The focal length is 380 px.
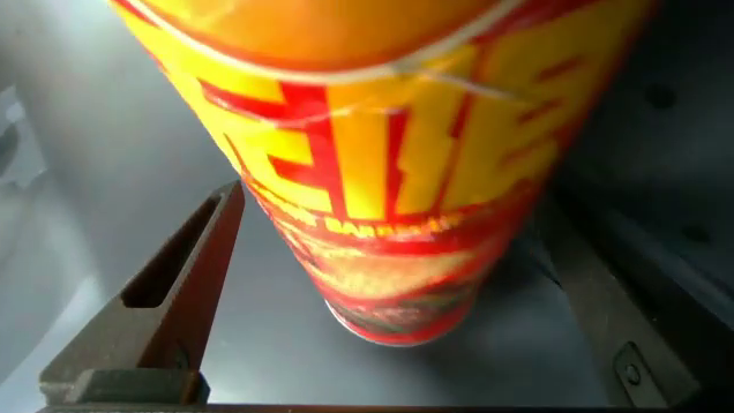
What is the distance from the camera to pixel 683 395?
0.07 metres

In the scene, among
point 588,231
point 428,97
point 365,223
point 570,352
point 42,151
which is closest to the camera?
point 428,97

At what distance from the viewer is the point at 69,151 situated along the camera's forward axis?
0.750 feet

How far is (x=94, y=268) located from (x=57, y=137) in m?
0.11

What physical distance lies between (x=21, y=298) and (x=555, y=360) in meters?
0.25

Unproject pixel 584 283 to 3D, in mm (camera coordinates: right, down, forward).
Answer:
(54, 19, 94)

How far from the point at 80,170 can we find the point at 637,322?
27.0 centimetres

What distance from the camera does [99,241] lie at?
0.19m

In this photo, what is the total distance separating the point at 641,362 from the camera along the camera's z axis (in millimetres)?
75

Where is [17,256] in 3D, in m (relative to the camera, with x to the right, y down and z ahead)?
(-0.185, 0.027, 0.196)

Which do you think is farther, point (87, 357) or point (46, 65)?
point (46, 65)

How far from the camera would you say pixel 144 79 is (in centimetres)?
25.2

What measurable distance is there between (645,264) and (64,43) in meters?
0.38

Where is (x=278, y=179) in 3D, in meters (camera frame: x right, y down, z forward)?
(-0.014, -0.004, 0.060)

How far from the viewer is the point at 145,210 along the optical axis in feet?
0.66

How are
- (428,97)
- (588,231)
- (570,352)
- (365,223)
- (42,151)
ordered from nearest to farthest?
(428,97) < (365,223) < (588,231) < (570,352) < (42,151)

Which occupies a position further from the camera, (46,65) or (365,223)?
(46,65)

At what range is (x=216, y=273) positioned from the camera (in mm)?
98

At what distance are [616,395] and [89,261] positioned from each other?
22.4cm

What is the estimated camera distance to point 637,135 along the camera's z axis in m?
0.09

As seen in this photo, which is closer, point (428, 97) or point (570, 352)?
point (428, 97)

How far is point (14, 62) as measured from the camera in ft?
0.93

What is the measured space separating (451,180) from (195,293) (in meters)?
0.06
